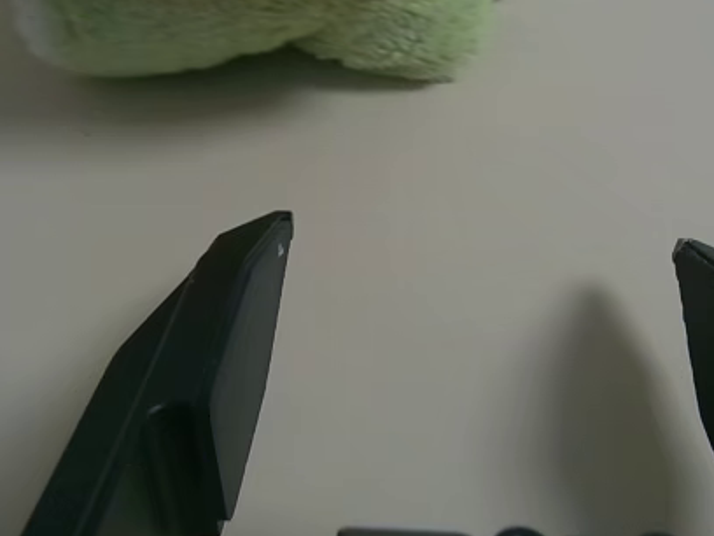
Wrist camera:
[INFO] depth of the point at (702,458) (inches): 5.4
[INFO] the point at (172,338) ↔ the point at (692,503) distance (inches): 4.2
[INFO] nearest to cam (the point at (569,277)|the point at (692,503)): point at (692,503)
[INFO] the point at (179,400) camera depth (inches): 3.2
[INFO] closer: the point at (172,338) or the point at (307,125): point at (172,338)
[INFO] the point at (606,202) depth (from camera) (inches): 6.5
